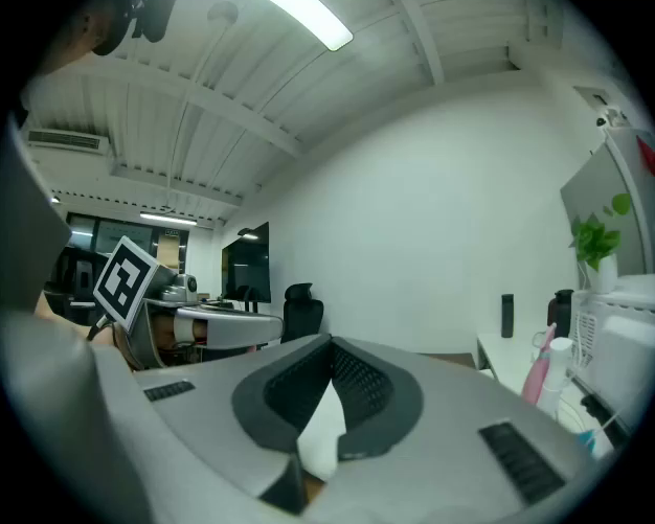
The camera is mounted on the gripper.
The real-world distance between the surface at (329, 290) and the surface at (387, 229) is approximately 67 centimeters.
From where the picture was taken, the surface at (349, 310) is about 117 centimeters away.
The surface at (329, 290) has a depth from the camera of 131 centimeters.
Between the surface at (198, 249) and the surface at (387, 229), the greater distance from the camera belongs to the surface at (198, 249).
